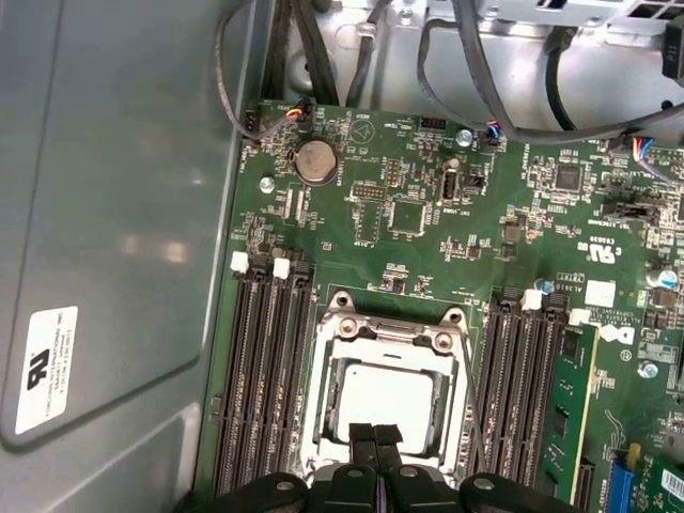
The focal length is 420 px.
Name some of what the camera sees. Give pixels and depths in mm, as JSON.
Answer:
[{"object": "chip", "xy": [387, 397], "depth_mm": 200}]

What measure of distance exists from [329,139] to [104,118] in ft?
0.381

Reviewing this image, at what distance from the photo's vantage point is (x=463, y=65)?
221 mm

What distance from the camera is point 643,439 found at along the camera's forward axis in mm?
198

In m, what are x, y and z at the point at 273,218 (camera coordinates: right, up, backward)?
(-0.035, 0.022, -0.214)

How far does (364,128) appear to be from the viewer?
0.692 feet

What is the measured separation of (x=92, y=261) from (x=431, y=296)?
0.146 meters

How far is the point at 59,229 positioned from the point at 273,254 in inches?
4.46

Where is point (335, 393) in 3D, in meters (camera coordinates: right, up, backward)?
(-0.003, -0.065, -0.209)

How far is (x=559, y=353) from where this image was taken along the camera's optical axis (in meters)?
0.195

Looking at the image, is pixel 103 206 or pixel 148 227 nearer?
pixel 103 206

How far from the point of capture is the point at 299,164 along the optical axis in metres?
0.208

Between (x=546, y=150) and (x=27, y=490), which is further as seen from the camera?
(x=546, y=150)

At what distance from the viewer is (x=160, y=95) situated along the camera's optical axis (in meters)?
0.142

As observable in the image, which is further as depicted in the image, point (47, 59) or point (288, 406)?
point (288, 406)

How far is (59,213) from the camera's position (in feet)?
0.342

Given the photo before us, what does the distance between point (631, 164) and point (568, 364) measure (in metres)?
0.101

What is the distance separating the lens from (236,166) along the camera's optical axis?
0.216m
